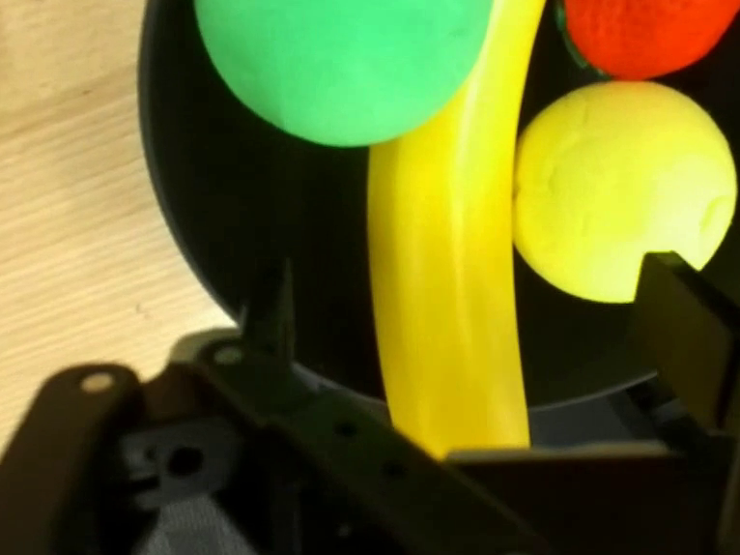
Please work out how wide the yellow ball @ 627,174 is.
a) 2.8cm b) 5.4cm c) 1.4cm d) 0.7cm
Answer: b)
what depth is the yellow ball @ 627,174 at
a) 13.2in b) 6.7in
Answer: b)
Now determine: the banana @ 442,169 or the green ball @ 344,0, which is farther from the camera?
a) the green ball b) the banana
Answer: b)
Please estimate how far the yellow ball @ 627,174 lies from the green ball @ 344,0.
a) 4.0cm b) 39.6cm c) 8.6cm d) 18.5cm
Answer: c)
